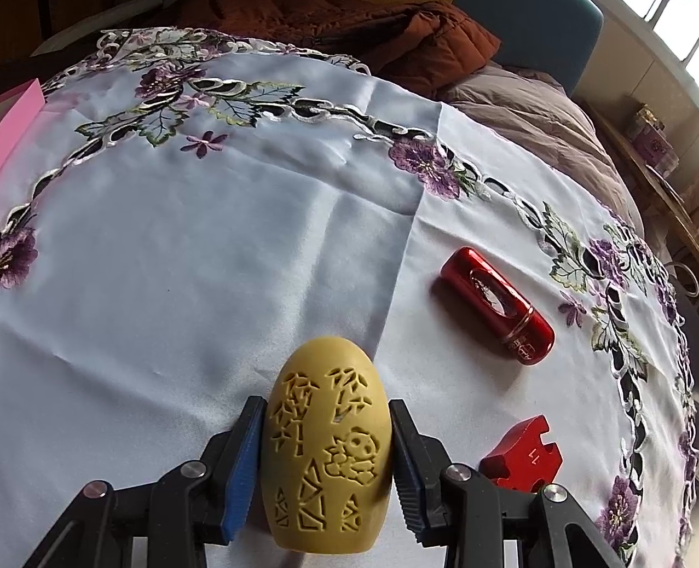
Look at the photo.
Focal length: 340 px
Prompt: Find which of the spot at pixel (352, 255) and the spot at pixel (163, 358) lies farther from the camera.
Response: spot at pixel (352, 255)

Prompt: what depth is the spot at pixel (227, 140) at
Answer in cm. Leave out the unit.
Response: 18.7

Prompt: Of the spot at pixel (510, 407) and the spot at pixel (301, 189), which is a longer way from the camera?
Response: spot at pixel (301, 189)

